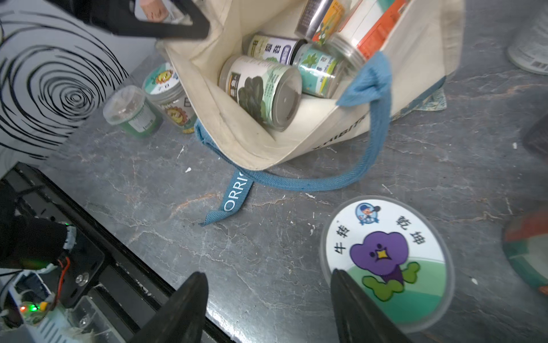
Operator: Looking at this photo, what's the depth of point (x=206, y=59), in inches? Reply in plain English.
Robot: The depth of point (x=206, y=59) is 8.3 inches.
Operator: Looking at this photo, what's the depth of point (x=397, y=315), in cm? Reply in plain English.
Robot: The camera is separated from point (x=397, y=315) by 11.9 centimetres.
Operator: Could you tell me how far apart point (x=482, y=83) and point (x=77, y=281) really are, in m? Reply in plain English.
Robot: Point (x=482, y=83) and point (x=77, y=281) sit about 0.623 metres from each other.
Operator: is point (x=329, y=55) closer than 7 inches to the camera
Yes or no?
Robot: No.
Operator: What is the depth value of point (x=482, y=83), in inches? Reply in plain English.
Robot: The distance between the lens and point (x=482, y=83) is 10.8 inches.
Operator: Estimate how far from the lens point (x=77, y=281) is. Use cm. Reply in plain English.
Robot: The estimated depth of point (x=77, y=281) from the camera is 26.0 centimetres.
